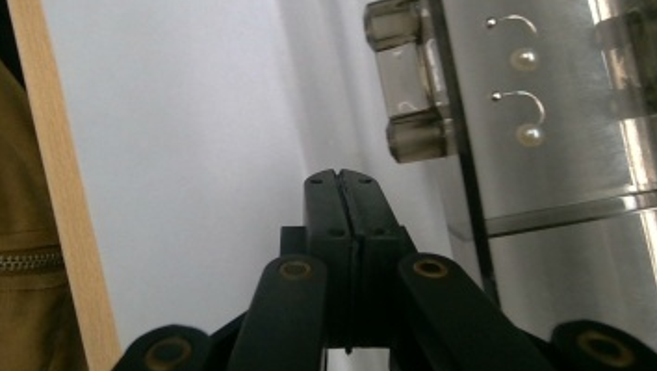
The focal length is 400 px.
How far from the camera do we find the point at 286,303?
63 mm

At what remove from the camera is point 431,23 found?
8.1 cm

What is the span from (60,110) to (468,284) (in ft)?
0.530

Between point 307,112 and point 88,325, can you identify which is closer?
point 307,112

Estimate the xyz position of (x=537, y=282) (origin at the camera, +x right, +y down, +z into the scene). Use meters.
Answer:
(0.067, 0.032, 0.135)

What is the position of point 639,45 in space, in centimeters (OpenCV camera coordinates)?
(9.1, -4.1, 12.3)

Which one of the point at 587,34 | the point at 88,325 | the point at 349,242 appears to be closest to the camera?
the point at 349,242

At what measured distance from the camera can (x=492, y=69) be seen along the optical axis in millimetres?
132

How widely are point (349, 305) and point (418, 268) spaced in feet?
0.053

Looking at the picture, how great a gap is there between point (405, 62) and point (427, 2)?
0.040 ft

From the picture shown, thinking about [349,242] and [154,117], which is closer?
[349,242]

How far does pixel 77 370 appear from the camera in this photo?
0.624 feet

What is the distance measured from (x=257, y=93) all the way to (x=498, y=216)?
0.089 metres

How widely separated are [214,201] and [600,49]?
0.134 m

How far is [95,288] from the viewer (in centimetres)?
15.4

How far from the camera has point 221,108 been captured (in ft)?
0.438

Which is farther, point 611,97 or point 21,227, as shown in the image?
point 21,227

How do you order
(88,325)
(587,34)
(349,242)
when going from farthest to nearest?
(88,325) > (587,34) > (349,242)

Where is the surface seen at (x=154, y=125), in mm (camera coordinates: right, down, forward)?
(-60, -21, 134)

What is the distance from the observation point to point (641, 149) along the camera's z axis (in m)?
0.132

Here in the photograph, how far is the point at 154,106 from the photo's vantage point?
0.438 ft

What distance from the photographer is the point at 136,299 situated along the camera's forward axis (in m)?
0.136
